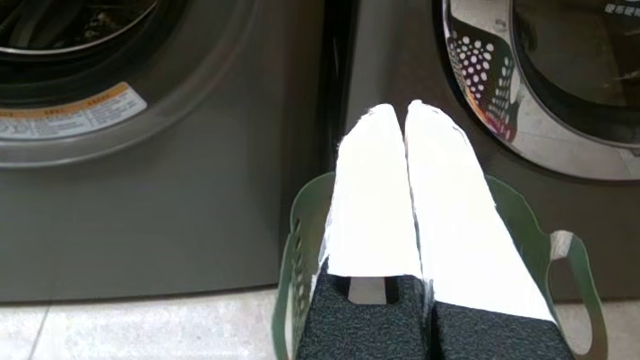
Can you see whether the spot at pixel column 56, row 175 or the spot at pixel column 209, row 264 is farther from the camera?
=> spot at pixel column 209, row 264
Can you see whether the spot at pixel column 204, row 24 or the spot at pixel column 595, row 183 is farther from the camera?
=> spot at pixel column 595, row 183
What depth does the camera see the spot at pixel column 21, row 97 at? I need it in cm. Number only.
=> 66.4
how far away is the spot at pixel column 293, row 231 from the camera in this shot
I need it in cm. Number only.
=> 65.8
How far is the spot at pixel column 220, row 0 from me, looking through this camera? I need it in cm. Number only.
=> 60.0
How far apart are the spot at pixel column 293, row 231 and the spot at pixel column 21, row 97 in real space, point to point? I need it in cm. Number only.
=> 33.8
